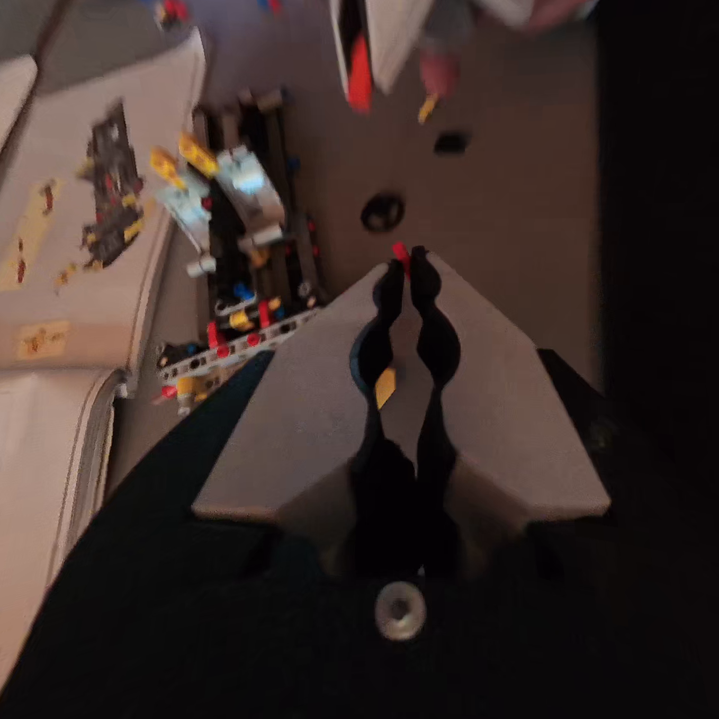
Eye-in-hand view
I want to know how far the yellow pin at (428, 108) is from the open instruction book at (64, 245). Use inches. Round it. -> roughly 11in
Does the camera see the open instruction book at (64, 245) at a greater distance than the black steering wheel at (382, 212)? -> Yes
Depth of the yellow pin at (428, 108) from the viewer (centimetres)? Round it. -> About 22cm from the camera.
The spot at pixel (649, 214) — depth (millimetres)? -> The camera is 145mm from the spot at pixel (649, 214).
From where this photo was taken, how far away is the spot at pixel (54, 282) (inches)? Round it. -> Depth: 12in.
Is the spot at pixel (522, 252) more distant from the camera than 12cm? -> Yes
